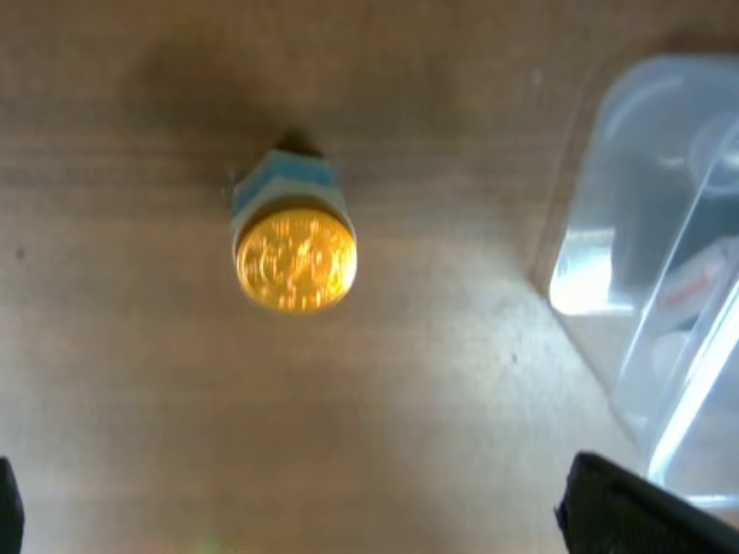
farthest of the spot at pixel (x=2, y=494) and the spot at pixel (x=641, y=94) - the spot at pixel (x=641, y=94)
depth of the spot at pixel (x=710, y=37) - 21.9 centimeters
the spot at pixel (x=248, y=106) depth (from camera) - 20.0 centimeters
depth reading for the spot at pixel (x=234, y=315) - 24.5 centimeters
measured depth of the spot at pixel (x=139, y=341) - 24.3 centimeters
